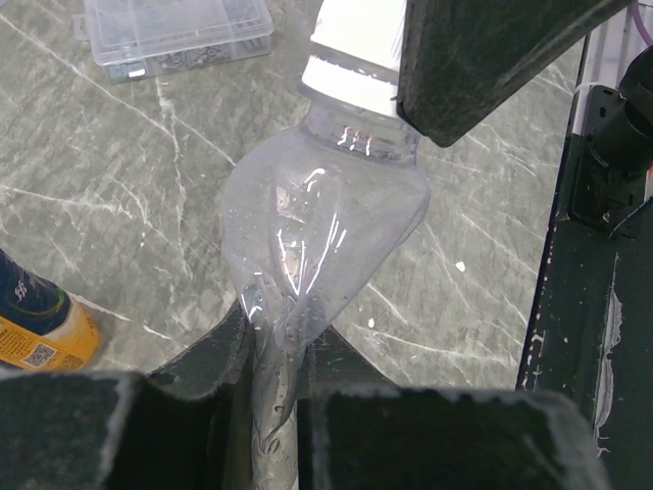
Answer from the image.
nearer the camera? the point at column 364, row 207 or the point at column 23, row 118 Between the point at column 364, row 207 and the point at column 23, row 118, the one more in the foreground is the point at column 364, row 207.
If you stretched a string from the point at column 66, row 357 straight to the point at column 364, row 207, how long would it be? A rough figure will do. Measured in 3D, the distance from the point at column 66, row 357 to the point at column 364, row 207 is 32 cm.
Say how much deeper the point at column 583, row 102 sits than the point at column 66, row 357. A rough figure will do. Seen from the camera, the point at column 583, row 102 lies further off than the point at column 66, row 357 by about 23 cm.
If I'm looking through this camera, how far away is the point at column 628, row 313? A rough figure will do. The z-distance from the camera to the point at column 628, row 313 is 42 cm.
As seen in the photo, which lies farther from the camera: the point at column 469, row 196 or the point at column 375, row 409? Of the point at column 469, row 196 and the point at column 375, row 409, the one farther from the camera is the point at column 469, row 196.
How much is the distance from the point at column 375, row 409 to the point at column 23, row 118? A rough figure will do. The point at column 23, row 118 lies at a distance from the point at column 375, row 409 of about 57 cm.
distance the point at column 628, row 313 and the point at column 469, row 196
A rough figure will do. The segment joining the point at column 628, row 313 and the point at column 469, row 196 has a length of 18 cm.
